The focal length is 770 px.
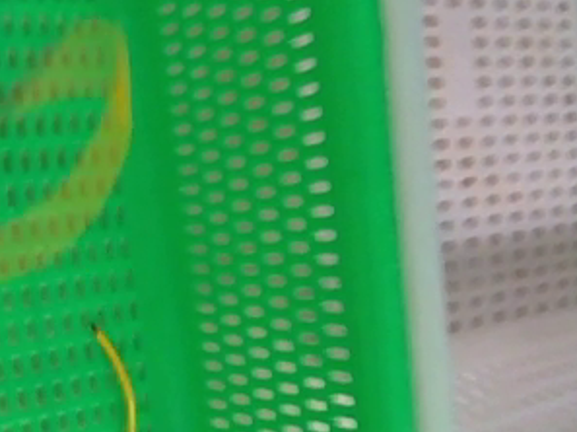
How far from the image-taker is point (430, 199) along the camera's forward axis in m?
0.22

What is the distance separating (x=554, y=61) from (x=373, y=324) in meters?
0.25

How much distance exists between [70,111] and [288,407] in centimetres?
12.7

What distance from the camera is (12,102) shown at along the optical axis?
0.834 ft

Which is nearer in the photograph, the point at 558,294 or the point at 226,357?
the point at 226,357

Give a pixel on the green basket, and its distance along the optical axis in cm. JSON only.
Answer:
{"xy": [253, 160], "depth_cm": 25.0}

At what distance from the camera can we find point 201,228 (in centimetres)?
27.3

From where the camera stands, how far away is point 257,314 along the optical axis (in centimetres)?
25.9

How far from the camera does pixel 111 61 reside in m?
0.28

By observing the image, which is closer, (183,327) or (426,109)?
(426,109)

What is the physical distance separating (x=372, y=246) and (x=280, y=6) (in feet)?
0.25

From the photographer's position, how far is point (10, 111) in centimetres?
25.4

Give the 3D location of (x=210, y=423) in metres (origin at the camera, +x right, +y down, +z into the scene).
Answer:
(-0.029, 0.077, 0.280)

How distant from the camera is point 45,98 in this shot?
0.856 ft

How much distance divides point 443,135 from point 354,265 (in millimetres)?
159

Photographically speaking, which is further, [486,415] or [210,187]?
[486,415]

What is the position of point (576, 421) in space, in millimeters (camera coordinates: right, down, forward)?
(114, 82, 320)

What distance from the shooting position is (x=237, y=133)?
10.00 inches
